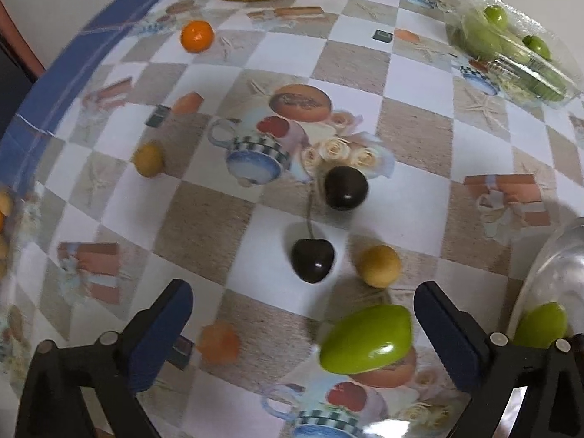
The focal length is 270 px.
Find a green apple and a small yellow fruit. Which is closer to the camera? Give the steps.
Green apple: pixel (492, 11), depth: about 21.0 cm
Small yellow fruit: pixel (379, 266), depth: about 14.6 cm
Depths: 14.6 < 21.0
Closer to the camera: small yellow fruit
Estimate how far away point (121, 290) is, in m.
0.164
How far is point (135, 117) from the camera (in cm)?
22.0
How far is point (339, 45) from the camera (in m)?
0.233
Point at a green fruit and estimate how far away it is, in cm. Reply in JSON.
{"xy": [374, 337], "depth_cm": 12.2}
